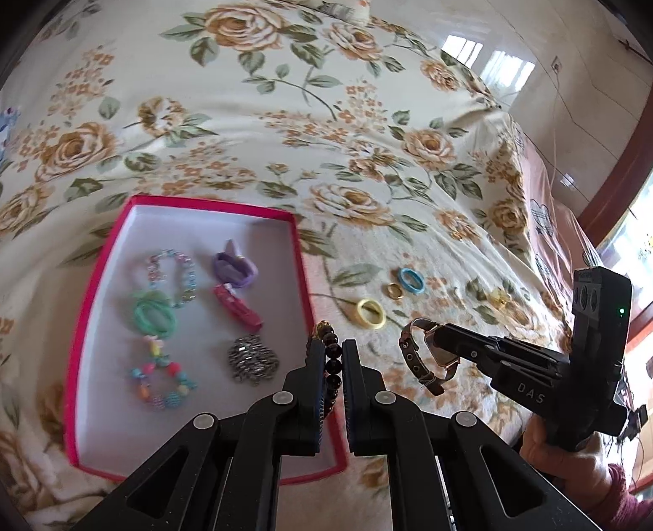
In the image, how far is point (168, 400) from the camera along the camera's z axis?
0.153 meters

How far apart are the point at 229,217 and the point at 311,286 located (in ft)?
0.438

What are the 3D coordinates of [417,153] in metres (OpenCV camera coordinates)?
(0.248, -0.314, 0.641)

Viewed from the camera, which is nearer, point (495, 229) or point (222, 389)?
point (222, 389)

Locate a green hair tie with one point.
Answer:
(155, 318)

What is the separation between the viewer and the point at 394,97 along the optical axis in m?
0.558

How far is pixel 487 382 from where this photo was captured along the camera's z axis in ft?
0.841

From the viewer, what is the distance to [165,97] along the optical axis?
1.105 ft

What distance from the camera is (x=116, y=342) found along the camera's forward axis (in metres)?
0.164

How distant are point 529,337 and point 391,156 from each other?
52.6cm

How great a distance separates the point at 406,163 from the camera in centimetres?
62.7

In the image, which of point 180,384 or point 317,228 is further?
point 317,228

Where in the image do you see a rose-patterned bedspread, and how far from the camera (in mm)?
[288, 120], 501 mm

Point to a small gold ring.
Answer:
(394, 291)

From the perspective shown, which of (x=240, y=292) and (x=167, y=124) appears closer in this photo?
(x=240, y=292)

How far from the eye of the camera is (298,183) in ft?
1.349

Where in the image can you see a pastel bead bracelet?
(174,276)

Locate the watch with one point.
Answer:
(426,356)

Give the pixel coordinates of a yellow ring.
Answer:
(370, 314)

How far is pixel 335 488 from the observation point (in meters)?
0.150

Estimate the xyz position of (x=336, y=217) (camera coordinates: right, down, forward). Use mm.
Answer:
(15, -71, 385)

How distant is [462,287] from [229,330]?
35.1 cm

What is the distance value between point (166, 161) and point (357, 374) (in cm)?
45.2
